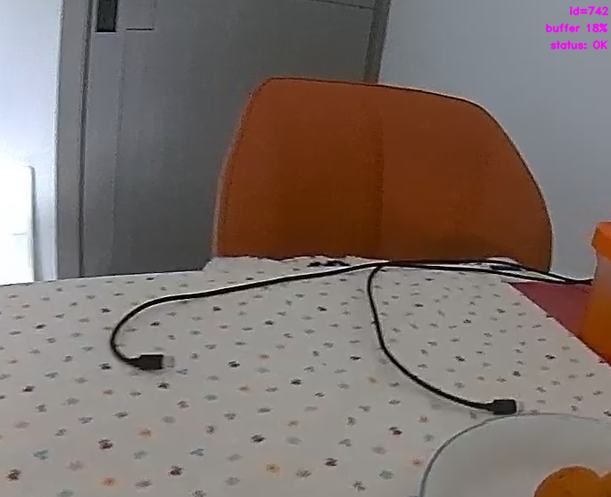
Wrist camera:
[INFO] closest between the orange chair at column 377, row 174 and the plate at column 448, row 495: The plate.
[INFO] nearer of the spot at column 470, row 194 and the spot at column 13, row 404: The spot at column 13, row 404.
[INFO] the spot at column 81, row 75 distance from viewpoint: 62.6 inches.
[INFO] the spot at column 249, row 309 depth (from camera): 21.1 inches.
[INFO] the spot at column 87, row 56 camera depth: 62.2 inches.
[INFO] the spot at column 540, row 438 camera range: 14.0 inches.
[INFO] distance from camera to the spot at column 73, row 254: 68.4 inches.
